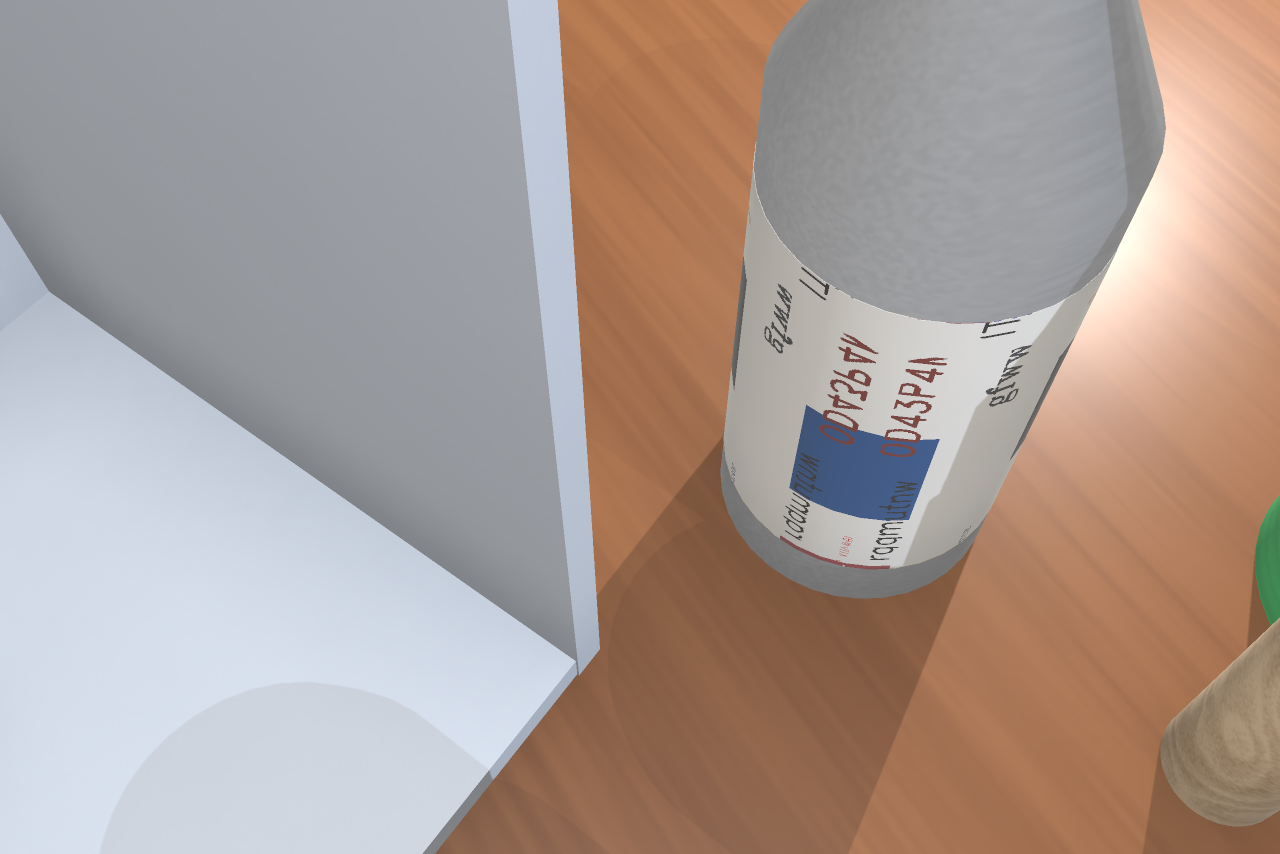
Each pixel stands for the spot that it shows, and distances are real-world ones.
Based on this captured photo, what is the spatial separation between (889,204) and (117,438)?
19.5 cm

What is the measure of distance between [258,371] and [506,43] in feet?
0.484

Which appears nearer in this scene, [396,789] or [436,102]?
[436,102]

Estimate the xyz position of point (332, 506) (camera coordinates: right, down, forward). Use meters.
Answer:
(-0.068, 0.018, 0.287)

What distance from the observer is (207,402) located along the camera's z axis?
0.301 m

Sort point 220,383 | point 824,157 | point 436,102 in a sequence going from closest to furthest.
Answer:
point 436,102
point 824,157
point 220,383

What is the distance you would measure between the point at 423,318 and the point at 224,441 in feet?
0.411

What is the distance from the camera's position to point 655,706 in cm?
27.1

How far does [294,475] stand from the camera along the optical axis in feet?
0.956

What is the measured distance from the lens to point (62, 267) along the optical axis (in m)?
0.294

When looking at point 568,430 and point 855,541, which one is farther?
point 855,541

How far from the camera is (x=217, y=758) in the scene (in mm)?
257

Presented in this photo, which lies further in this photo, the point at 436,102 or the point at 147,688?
the point at 147,688

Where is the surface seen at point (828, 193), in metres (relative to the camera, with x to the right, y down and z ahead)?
(0.027, -0.034, 0.187)

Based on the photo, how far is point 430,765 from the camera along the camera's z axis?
0.257 meters

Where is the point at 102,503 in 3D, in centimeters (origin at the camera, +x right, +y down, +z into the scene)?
(-12.0, 1.7, 28.7)

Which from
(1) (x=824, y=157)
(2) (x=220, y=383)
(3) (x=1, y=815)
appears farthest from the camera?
(2) (x=220, y=383)

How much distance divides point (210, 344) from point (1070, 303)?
168 mm

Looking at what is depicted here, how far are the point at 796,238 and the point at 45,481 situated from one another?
18.6 centimetres

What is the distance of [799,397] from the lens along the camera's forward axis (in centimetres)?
23.0

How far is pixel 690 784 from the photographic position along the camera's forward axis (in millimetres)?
262

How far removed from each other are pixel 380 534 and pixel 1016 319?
0.487 ft

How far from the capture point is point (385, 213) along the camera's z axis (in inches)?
6.79
